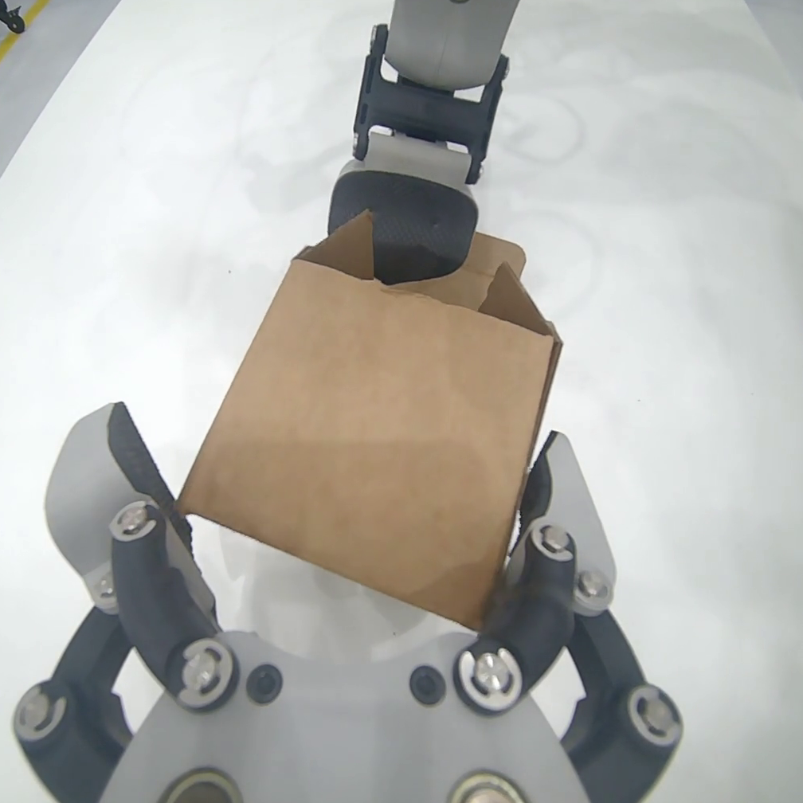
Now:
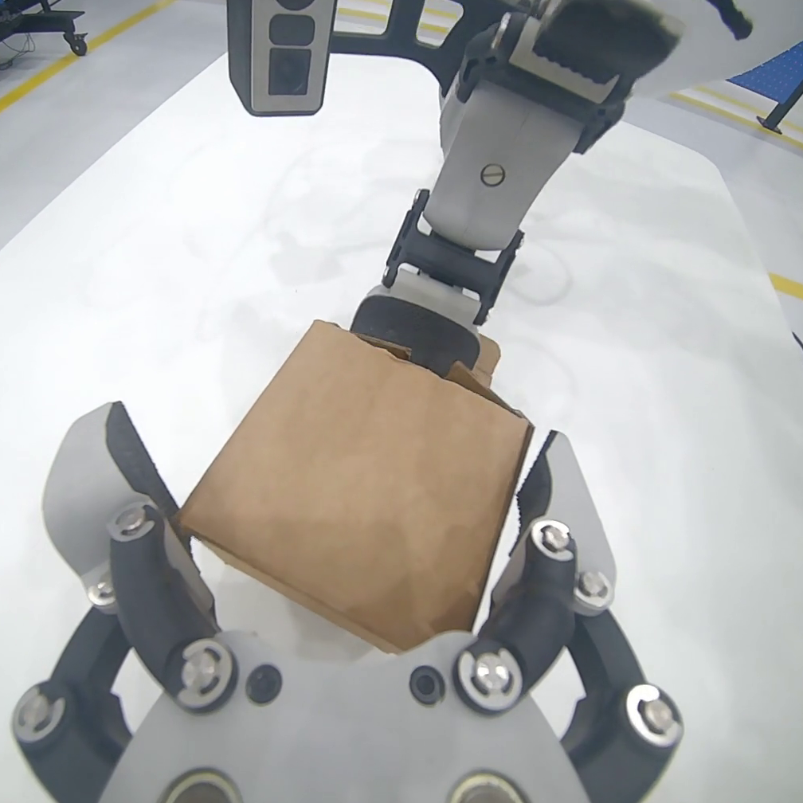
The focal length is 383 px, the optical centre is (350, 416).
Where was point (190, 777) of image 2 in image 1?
on the gripper
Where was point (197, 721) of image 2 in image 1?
on the gripper
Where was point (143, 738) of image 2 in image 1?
on the gripper
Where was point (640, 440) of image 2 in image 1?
[673, 357]
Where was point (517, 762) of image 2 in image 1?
on the gripper
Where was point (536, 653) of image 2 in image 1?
on the gripper
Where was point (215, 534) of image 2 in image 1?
on the gripper
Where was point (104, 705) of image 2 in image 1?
on the gripper
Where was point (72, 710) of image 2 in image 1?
on the gripper
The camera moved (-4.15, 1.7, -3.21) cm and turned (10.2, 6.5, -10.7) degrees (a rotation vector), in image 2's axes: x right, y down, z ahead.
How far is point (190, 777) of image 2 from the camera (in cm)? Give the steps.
Match in image 1: it moves with the camera, so can't triangulate
Estimated depth ≈ 4.8 cm
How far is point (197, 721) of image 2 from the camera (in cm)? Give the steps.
Match in image 1: it moves with the camera, so can't triangulate
Estimated depth ≈ 5.3 cm
